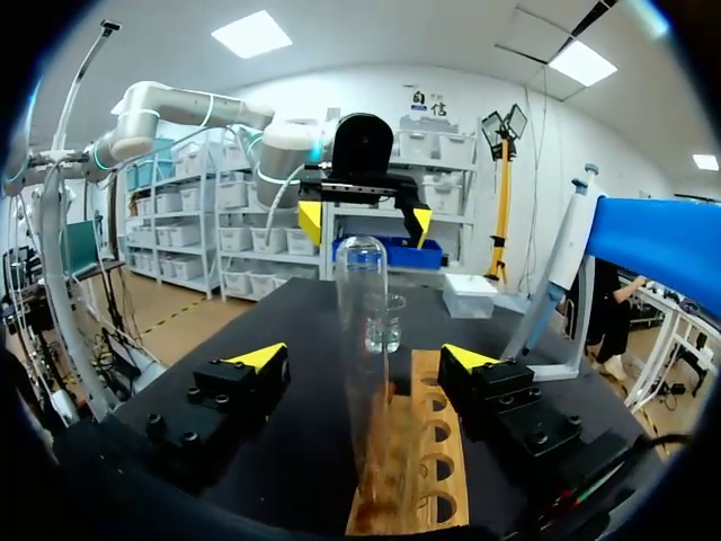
What depth does the camera see the spot at (447, 88) at in m? Tell me briefly.

1.87 meters.

Report the depth value at the spot at (416, 87). Report lengths in m. Tell me briefly.

1.92 meters or so.

What depth would a depth sensor at the camera report for the spot at (212, 216) in m? Answer in a sentence.

The spot at (212, 216) sits about 2.30 meters away.

what's the real distance the spot at (299, 94) to the spot at (447, 88)
Report lengths in m. Tell me briefly.

Somewhere around 1.62 meters.

How far into the scene is the spot at (229, 94), counting from the camera in m? Answer in a sentence.

That's 2.18 meters.

